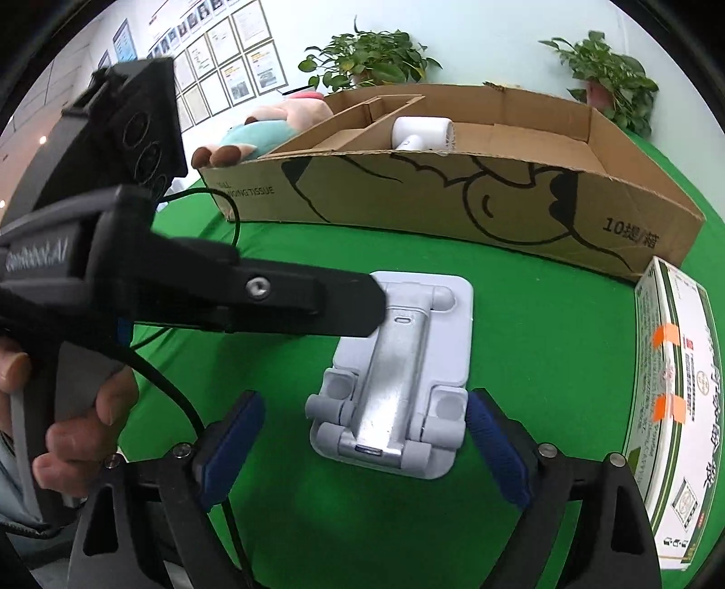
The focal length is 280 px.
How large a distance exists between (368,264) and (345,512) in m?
0.161

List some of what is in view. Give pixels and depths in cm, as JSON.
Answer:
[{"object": "folded white phone stand", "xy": [399, 376], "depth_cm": 12.4}, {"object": "plush pig", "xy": [268, 127], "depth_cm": 23.9}, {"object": "long cardboard box", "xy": [453, 200], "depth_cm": 17.2}, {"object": "white hair dryer", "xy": [422, 134], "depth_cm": 24.7}]

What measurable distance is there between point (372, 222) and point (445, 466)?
0.185m

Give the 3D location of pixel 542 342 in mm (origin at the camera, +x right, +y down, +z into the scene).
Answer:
(105, 16, 140)

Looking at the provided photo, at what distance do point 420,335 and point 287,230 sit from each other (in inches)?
7.09

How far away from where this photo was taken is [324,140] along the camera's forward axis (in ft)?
0.925

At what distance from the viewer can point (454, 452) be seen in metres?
0.111

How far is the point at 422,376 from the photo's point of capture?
129 millimetres

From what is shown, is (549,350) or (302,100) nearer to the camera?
(549,350)

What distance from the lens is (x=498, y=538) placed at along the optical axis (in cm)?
8.5

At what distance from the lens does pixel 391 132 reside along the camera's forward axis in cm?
25.9

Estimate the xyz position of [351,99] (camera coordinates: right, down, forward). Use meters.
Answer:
(-0.025, -0.438, 0.444)

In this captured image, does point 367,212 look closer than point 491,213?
No

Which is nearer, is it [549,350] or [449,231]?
[549,350]

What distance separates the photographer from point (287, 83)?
46.51 inches

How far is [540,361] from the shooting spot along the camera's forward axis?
13.3 centimetres

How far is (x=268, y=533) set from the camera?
104 millimetres

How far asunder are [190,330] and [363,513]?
18.7 cm
